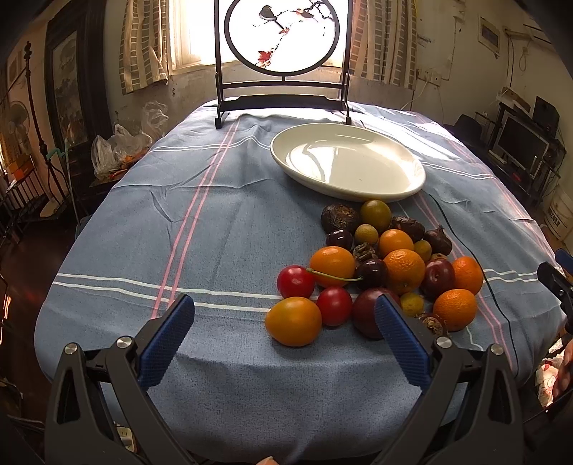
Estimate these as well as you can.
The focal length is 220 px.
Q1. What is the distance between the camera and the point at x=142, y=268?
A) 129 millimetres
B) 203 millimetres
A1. B

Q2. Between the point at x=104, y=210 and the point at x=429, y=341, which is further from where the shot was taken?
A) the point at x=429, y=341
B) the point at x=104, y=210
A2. B

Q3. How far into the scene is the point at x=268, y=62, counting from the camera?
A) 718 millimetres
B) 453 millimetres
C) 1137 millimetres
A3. B

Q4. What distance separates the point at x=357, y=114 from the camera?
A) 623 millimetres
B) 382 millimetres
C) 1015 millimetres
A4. A

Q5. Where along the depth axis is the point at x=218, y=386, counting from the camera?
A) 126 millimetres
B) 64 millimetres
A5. A

